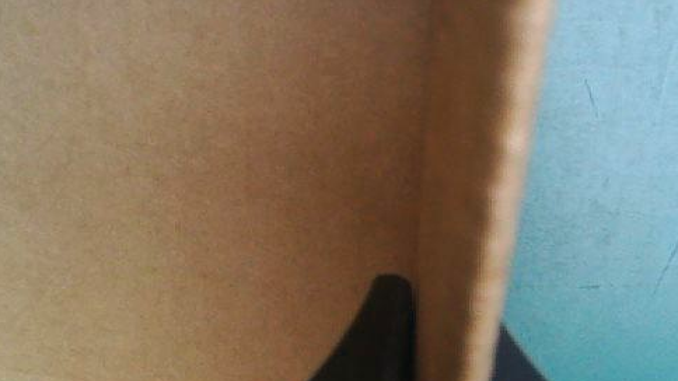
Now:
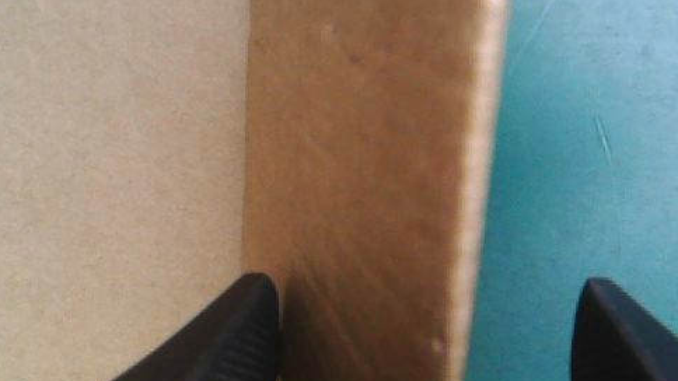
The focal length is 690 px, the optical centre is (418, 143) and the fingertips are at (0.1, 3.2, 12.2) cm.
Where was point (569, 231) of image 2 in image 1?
[570, 169]
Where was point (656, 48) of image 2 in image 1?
[628, 28]
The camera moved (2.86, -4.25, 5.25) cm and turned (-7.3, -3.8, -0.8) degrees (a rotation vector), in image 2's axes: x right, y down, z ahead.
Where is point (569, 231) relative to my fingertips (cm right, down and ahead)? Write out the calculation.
Match in image 1: (570, 169)
Lens distortion: small
Corrected for the turn = (570, 169) rotated by (7.3, 3.8, 0.8) degrees = (620, 83)
Parallax in y = 83 - 231 = -148 px
Pixels from centre = 83 - 143 = -60 px
Depth = (focal length · move down - pixels from centre · move ahead) / parallax = (690 · (-4.25) - (-60) · 5.25) / (-148) = (-2932.5 - (-315)) / (-148) = -2617.5 / (-148) = 17.7 cm
Right of the camera = (x - centre x) · depth / focal length = (569 - 418) · 17.7 / 690 = 3.9 cm
Down from the camera = (y - centre y) · depth / focal length = (231 - 143) · 17.7 / 690 = 2.3 cm
From the fingertips = (right, down, depth) - fingertips = (3.9, 2.3, 17.7) - (0.1, 3.2, 12.2) = (3.8, -0.9, 5.5) cm
Would closing now pinch that exact spot? no
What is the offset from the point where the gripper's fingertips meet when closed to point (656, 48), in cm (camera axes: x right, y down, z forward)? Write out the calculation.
Match in image 1: (628, 28)
Lens distortion: small
Corrected for the turn = (628, 28) rotated by (7.3, 3.8, 0.8) degrees = (689, -65)
Parallax in y = -65 - 48 = -113 px
Pixels from centre = -65 - 143 = -208 px
Depth = (focal length · move down - pixels from centre · move ahead) / parallax = (690 · (-4.25) - (-208) · 5.25) / (-113) = (-2932.5 - (-1092)) / (-113) = -1840.5 / (-113) = 16.3 cm
Right of the camera = (x - centre x) · depth / focal length = (656 - 418) · 16.3 / 690 = 5.6 cm
Down from the camera = (y - centre y) · depth / focal length = (48 - 143) · 16.3 / 690 = -2.2 cm
From the fingertips = (right, down, depth) - fingertips = (5.6, -2.2, 16.3) - (0.1, 3.2, 12.2) = (5.5, -5.4, 4.1) cm
Would closing now pinch that exact spot? no
